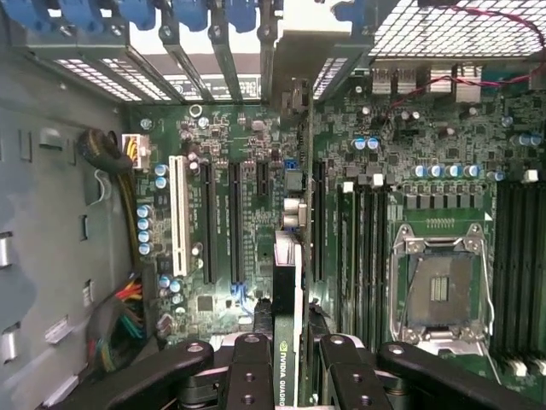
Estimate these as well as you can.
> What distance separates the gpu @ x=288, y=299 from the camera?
13.0 centimetres
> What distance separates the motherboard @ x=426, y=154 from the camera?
25.3 centimetres
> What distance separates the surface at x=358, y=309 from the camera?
26.0 centimetres
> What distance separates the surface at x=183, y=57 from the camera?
15.6 centimetres
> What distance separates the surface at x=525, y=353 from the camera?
26.3 centimetres
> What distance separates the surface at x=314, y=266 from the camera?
25.5 centimetres
